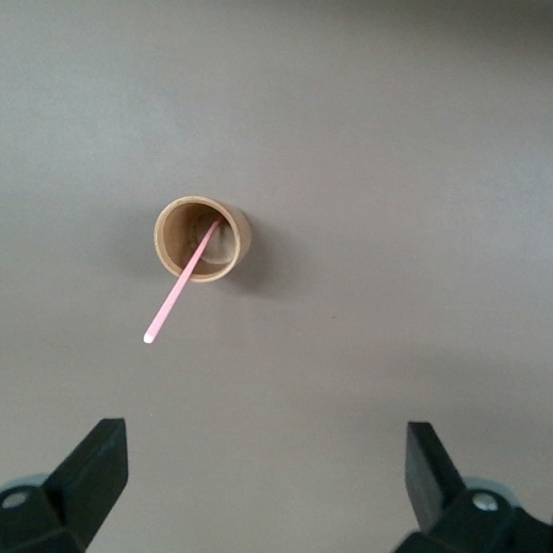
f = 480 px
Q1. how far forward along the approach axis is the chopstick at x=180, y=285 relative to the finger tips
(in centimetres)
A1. 26.9 centimetres

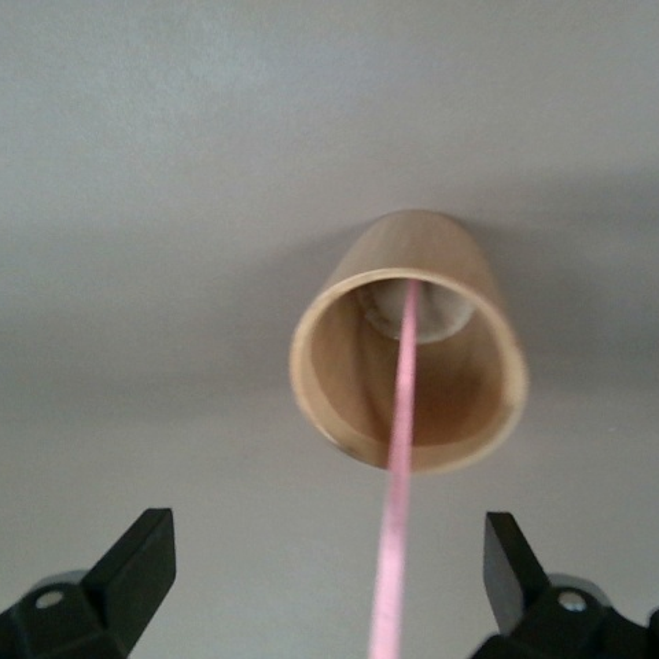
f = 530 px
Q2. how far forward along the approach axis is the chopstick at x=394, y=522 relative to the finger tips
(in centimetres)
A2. 1.3 centimetres

